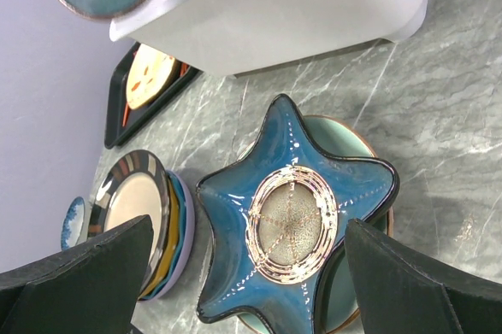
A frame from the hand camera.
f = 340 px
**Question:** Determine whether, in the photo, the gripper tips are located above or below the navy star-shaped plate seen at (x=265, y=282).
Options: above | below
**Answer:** above

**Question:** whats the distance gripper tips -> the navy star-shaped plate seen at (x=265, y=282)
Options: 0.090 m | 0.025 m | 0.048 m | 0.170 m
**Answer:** 0.170 m

